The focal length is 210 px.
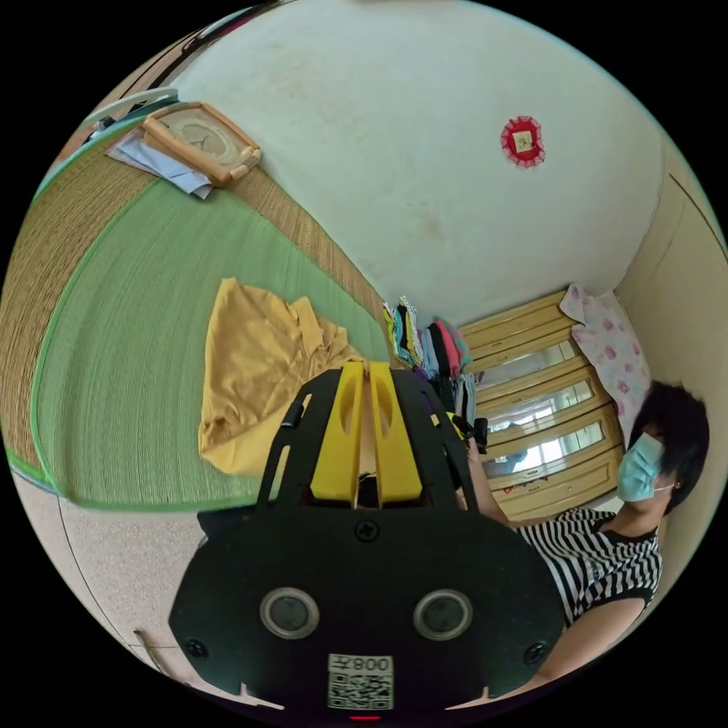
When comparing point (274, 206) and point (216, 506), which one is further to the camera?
point (274, 206)

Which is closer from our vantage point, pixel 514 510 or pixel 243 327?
pixel 243 327

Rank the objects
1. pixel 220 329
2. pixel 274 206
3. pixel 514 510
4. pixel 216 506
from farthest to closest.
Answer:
pixel 514 510 > pixel 274 206 > pixel 220 329 > pixel 216 506

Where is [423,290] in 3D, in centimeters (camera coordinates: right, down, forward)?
(40.1, -57.0, 142.5)

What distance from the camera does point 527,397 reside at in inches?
60.54

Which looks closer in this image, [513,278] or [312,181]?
[312,181]

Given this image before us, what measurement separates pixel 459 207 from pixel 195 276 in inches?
43.55

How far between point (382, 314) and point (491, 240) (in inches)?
32.75

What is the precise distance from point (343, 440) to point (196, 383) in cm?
35.1

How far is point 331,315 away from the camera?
0.74m

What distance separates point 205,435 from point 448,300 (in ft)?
5.65

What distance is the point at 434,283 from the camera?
137.2 cm

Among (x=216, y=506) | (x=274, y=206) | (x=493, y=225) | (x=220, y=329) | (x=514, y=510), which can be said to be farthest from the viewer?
(x=514, y=510)

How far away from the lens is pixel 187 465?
23.1cm

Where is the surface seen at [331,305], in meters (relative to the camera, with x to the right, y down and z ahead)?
(-0.133, -0.238, 0.754)

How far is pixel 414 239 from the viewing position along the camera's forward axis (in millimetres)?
991

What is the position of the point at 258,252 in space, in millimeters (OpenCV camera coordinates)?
(-293, -317, 477)

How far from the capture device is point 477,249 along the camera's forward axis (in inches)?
42.51

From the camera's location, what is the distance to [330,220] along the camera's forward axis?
2.698ft

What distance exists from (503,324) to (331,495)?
2.19m

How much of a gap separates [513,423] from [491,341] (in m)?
0.77

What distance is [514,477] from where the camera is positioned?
4.684ft

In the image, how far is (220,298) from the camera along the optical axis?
14.06 inches
